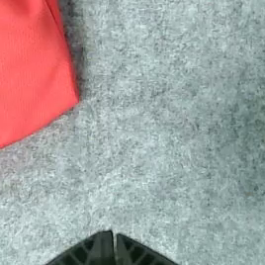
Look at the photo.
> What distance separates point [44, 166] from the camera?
22.7 centimetres
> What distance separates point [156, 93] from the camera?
22.0 centimetres
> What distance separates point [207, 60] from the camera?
21.8 centimetres
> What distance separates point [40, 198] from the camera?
22.6 centimetres
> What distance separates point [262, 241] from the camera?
20.7 centimetres
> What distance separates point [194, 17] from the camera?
22.0 centimetres
